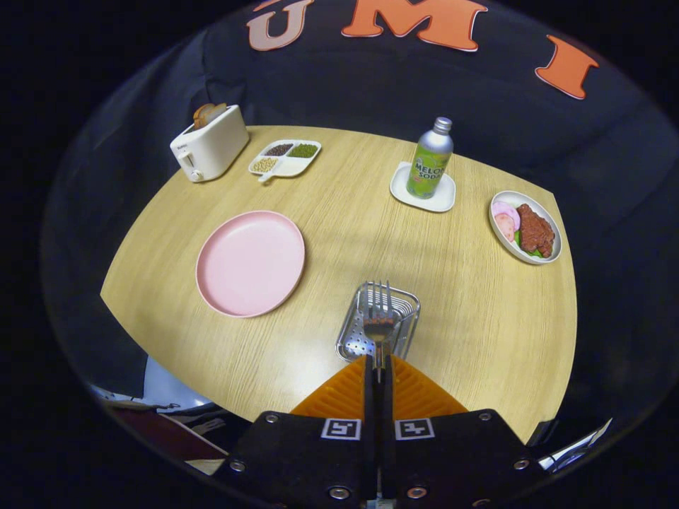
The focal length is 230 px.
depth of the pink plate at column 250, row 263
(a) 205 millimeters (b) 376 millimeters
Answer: b
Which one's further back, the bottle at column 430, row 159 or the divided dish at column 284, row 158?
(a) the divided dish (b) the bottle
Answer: a
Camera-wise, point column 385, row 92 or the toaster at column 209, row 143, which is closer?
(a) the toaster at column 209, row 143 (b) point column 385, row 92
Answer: a
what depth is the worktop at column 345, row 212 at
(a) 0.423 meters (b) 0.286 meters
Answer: a
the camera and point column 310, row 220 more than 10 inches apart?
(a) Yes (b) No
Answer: a
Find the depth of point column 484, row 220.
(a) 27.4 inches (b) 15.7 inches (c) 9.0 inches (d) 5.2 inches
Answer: b
